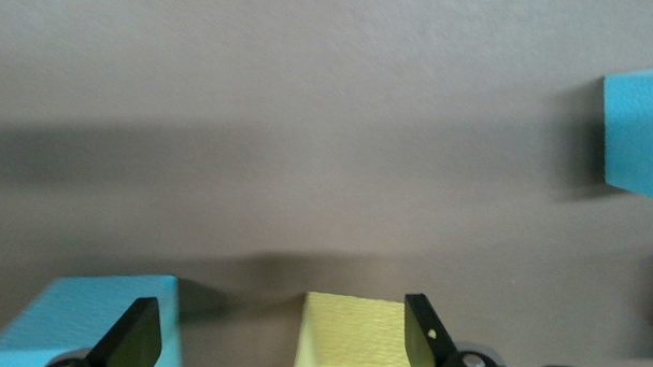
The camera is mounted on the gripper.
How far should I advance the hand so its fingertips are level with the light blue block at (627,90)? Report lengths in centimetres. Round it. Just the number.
4
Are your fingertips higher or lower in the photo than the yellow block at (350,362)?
Higher.
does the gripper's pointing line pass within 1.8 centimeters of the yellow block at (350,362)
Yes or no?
No.
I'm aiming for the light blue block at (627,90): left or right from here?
right
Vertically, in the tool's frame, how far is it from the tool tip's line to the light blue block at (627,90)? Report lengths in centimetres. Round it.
8 up
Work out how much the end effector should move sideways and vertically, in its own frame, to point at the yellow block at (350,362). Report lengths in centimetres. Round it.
3 right / 3 down
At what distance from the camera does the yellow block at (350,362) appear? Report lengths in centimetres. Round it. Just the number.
17
